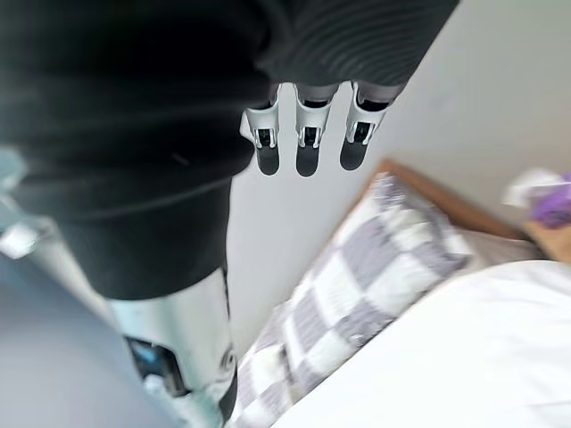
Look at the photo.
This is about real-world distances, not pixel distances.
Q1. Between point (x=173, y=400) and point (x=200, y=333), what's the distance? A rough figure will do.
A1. 2 centimeters

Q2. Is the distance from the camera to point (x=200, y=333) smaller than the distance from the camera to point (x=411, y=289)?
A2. yes

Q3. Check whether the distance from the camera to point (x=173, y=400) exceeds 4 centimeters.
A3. yes

